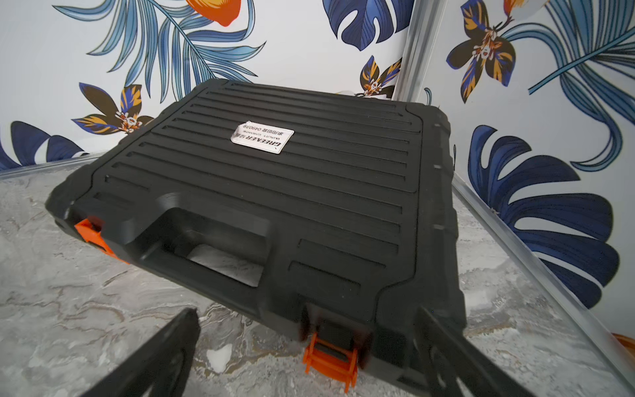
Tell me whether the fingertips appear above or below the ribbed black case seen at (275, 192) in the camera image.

below

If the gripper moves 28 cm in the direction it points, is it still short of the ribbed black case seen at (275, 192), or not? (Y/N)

N

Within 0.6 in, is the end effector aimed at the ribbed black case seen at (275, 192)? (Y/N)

N

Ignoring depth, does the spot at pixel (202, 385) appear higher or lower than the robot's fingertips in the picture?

lower

